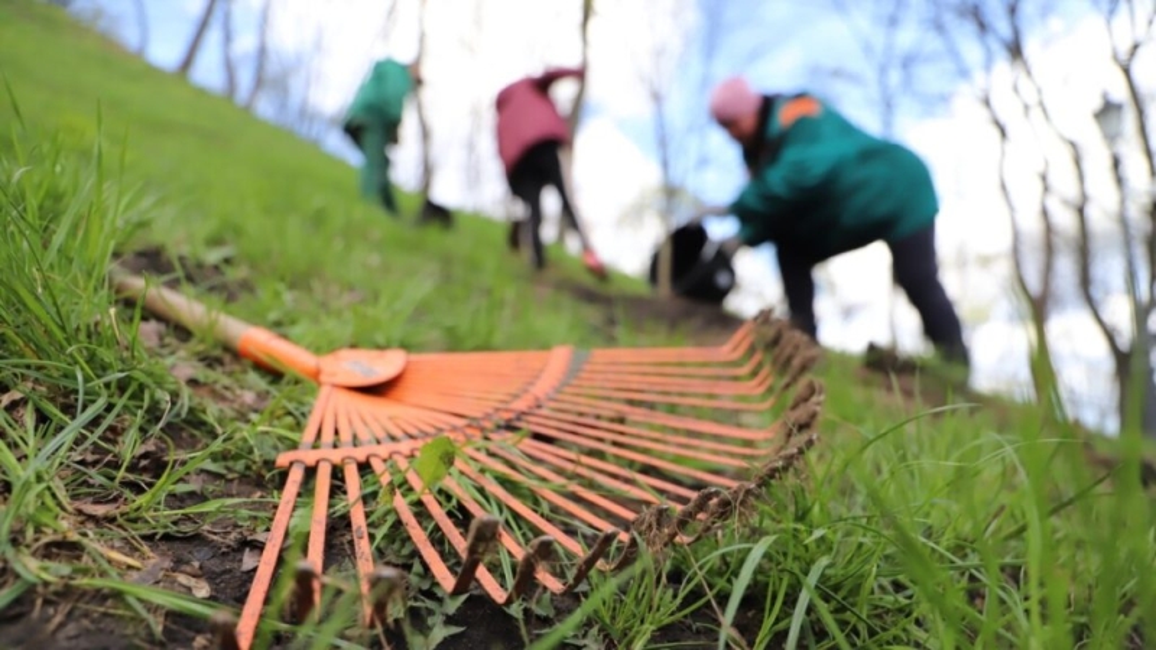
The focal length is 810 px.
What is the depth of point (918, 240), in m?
3.026
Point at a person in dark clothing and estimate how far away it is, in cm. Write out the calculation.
Location: (831, 201)
Endpoints: (715, 88), (967, 351)
Apparent span = √((967 − 715)² + (351 − 88)²) = 364 px
Actual span ≈ 138.7 cm
Depth = focal length × actual span ÷ apparent span = 810 × 138.7 ÷ 364 = 308.6 cm
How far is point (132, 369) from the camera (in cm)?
148.1
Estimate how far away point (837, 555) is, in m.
1.416
